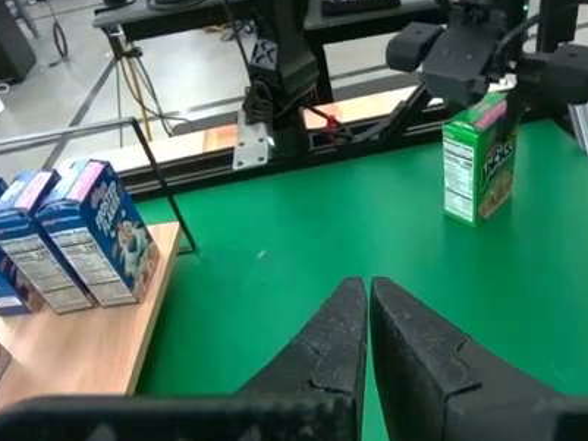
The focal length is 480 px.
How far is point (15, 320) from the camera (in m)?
0.47
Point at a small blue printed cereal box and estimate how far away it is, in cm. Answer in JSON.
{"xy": [12, 224], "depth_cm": 39.1}
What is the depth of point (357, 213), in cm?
57.3
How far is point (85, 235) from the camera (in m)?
0.40
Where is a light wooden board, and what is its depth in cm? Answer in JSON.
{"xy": [76, 349], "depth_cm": 42.6}
